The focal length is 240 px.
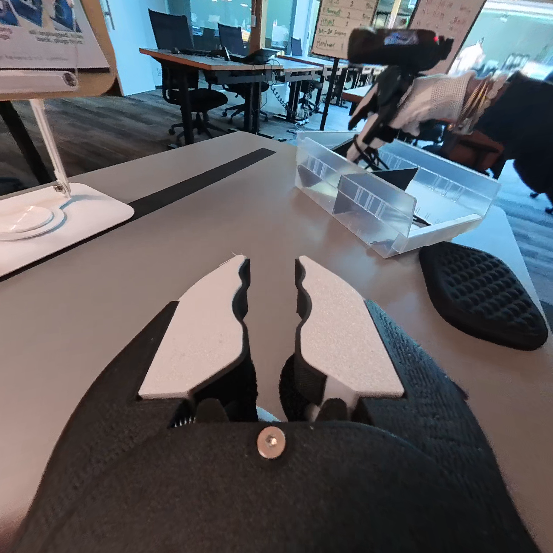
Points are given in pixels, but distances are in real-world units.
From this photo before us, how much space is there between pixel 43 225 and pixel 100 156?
8.130 feet

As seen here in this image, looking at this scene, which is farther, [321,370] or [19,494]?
[19,494]

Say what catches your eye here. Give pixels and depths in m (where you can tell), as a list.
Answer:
- counter (204, 238): 0.349 m
- clear plastic tray (374, 204)

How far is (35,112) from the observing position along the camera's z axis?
28.6 centimetres

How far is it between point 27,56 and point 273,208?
330 millimetres

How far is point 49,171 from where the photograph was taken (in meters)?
1.854

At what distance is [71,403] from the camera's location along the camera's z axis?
7.13 inches

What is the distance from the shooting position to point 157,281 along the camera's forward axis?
0.916 ft

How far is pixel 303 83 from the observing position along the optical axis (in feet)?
12.272

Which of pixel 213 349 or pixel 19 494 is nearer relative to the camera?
pixel 213 349

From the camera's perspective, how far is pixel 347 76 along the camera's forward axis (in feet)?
16.288

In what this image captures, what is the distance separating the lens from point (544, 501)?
6.98 inches

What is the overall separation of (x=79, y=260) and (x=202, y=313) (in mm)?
292

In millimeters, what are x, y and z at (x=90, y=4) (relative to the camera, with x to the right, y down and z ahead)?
(-211, -309, 270)

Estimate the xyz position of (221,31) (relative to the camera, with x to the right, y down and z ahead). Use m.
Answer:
(-0.698, -3.068, 3.005)

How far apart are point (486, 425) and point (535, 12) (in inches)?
267.54

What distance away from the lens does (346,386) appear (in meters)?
0.064

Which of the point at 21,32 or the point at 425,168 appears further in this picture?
the point at 425,168
